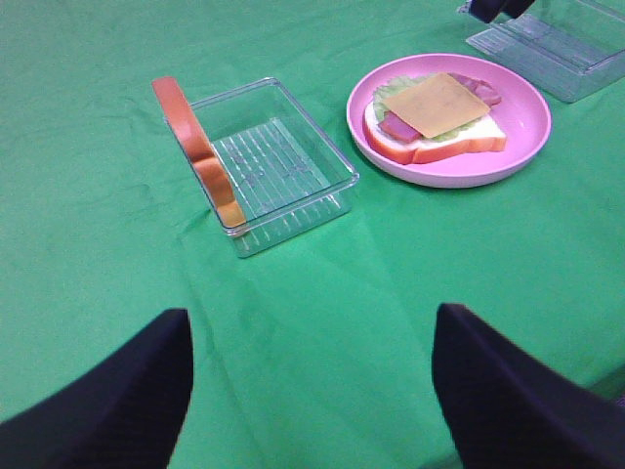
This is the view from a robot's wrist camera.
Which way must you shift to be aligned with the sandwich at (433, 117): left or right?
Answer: right
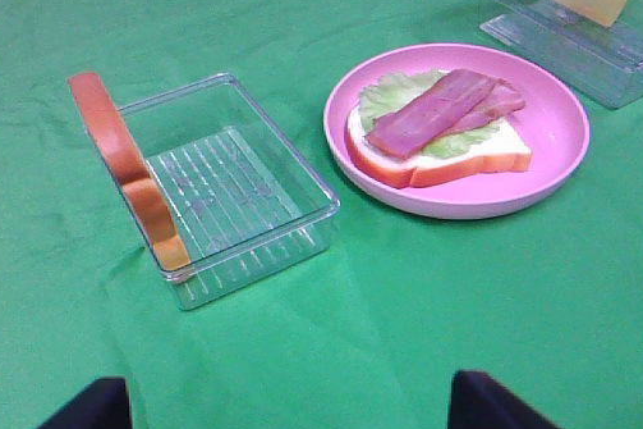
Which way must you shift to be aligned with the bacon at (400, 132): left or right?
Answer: right
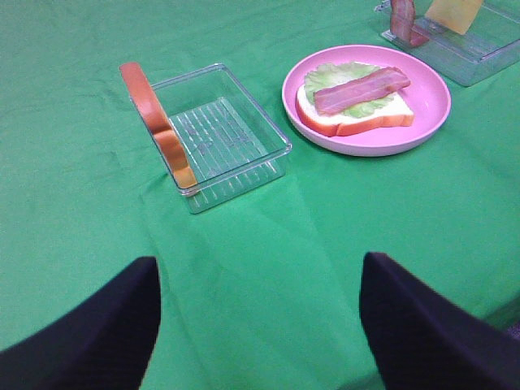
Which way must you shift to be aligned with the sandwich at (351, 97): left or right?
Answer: right
